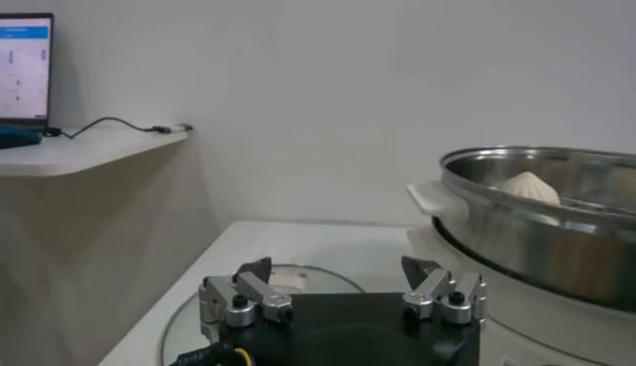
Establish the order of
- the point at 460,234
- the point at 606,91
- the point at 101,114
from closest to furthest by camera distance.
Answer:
the point at 460,234 < the point at 606,91 < the point at 101,114

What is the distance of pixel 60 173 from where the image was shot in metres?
0.422

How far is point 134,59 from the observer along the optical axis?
70.4 centimetres

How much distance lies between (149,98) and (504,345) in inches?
30.58

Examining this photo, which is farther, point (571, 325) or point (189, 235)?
point (189, 235)

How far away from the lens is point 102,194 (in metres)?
0.806

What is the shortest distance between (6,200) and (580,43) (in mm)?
1353

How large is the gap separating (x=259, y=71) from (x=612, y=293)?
640 millimetres

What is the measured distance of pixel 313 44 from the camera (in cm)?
64.8

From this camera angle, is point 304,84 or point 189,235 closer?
point 304,84

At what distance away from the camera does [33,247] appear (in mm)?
880

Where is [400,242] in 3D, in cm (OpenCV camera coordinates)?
(16.2, 11.3, 66.2)

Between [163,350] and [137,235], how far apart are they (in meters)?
0.515

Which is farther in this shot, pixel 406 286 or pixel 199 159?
pixel 199 159

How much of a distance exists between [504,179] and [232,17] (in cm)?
58.2

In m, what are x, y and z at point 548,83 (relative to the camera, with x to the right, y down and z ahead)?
(0.430, -0.195, 0.612)

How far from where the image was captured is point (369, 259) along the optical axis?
60.4 centimetres

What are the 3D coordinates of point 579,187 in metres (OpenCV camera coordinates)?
(0.354, 0.002, 0.441)

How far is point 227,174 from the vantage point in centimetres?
75.2

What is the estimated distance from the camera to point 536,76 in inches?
24.04

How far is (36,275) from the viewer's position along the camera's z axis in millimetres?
909

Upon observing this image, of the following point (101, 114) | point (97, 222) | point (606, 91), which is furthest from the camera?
point (97, 222)

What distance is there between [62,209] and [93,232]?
0.098m
